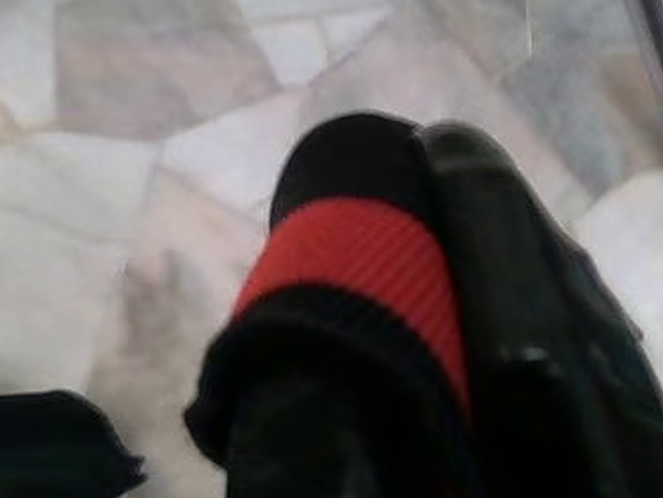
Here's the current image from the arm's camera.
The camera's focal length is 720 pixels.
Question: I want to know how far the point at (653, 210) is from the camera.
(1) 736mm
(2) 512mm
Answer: 1

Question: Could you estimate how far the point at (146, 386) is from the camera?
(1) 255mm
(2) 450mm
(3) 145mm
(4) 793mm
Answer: 4

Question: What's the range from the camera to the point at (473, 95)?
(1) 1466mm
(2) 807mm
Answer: 2

